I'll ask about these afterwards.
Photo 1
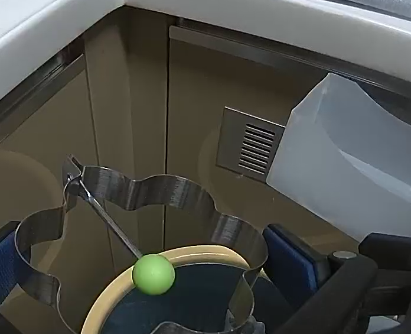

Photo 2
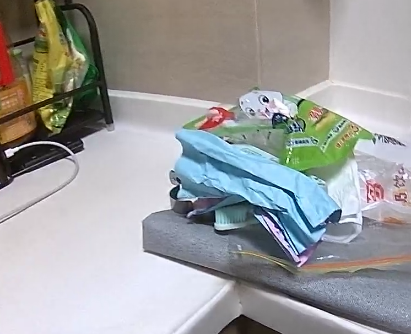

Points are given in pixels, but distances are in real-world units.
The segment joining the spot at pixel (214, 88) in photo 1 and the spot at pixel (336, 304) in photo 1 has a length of 0.360 m.
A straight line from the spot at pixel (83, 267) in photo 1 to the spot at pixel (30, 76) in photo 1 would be 0.280 m long.
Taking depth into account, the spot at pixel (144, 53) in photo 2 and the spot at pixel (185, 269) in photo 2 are 0.397 m apart.
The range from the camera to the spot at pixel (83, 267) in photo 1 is 0.509 m.
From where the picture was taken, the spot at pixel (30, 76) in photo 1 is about 0.304 m away.
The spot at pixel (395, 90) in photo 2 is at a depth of 0.626 m.
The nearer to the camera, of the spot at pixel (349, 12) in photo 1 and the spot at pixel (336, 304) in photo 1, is the spot at pixel (336, 304) in photo 1.
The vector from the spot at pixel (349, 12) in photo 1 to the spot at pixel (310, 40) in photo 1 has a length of 0.038 m.
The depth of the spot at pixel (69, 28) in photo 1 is 0.314 m.
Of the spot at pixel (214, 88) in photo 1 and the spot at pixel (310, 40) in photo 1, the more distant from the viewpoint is the spot at pixel (214, 88) in photo 1.
